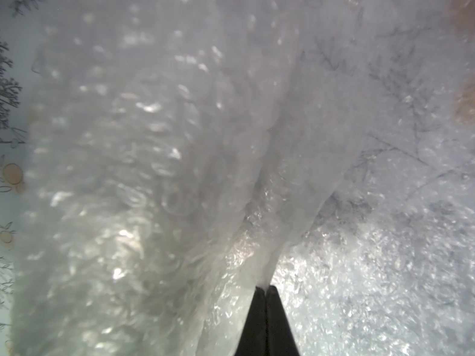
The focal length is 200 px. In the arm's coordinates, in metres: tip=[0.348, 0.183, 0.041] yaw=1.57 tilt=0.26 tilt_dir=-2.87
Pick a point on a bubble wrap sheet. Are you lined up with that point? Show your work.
Bubble wrap sheet: pixel (314, 147)
Going straight down, the gripper lands at: (267, 265)
Offset right in the picture ≈ 0.023 m
Offset up in the picture ≈ 0.064 m
Picture right, in the arm's axes = (cos(yaw), sin(yaw)) = (cos(1.57), sin(1.57)) = (0.001, 1.000)
Picture up, in the arm's axes = (-sin(yaw), cos(yaw)) = (-1.000, 0.001)
Move = offset right * picture right + offset up * picture up = 0.023 * (0.001, 1.000) + 0.064 * (-1.000, 0.001) = (-0.064, 0.023) m
Goal = tip + move = (0.348, 0.183) + (-0.064, 0.023) = (0.284, 0.206) m
Distance to move = sqrt((-0.064)^2 + 0.023^2) = 0.068 m
Lined up (within 0.02 m)? 0.068 >= 0.02, so no
